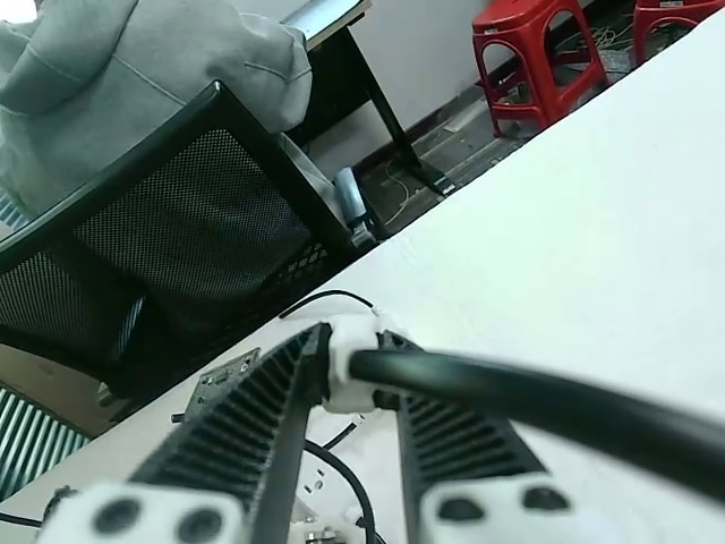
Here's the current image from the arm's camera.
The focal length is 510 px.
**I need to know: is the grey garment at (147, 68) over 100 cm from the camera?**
No.

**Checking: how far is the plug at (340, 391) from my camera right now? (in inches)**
Approximately 4.8 in.

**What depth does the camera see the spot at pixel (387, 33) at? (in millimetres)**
Approximately 2146 mm.

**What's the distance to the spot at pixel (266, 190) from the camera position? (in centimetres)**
Approximately 73.3 cm.

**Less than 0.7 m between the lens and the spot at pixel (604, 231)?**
Yes.

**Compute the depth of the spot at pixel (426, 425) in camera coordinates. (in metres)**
Approximately 0.096 m.

